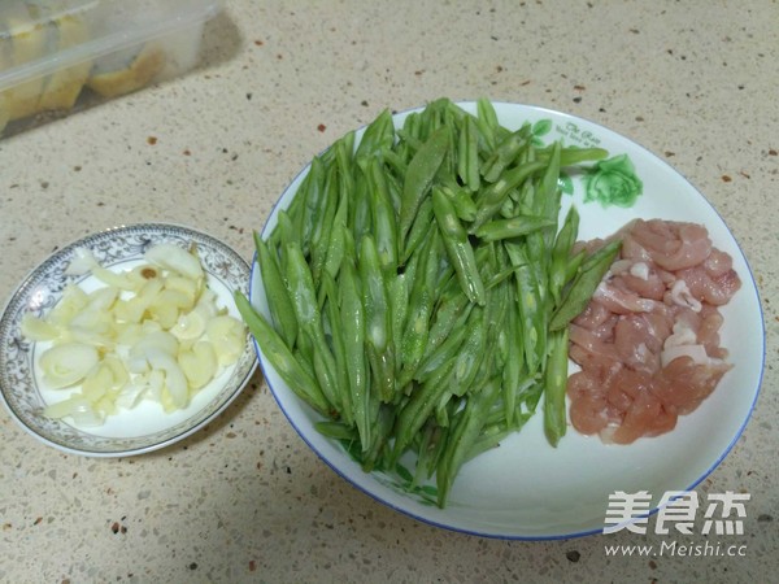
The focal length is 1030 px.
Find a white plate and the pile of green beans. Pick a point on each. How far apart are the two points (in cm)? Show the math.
White plate: pixel (578, 461), depth ≈ 44.0 cm
Pile of green beans: pixel (427, 290), depth ≈ 42.7 cm
Difference in the image plane ≈ 9.8 cm
Depth difference = 44.0 − 42.7 = 1.3 cm
Straight-line distance = √(difference in the image plane² + depth difference²) = √(9.8² + 1.3²) = 9.9 cm
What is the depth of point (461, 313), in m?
0.43
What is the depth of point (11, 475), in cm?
44.8
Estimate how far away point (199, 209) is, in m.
0.53
